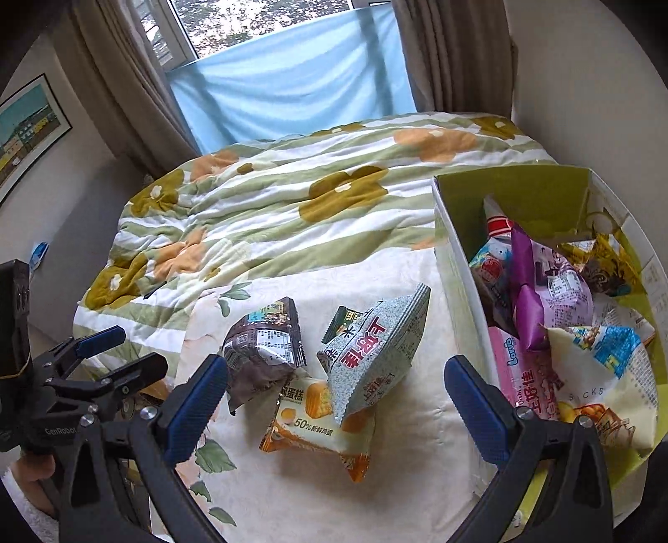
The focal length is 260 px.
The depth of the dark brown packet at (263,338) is 23.7 centimeters.
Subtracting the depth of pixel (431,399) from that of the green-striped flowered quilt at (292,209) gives 51.5 centimeters.
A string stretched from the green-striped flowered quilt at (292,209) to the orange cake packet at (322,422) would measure 66.2 centimeters.
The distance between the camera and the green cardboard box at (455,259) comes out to 18.9 centimeters.
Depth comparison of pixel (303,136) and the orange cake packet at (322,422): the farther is pixel (303,136).
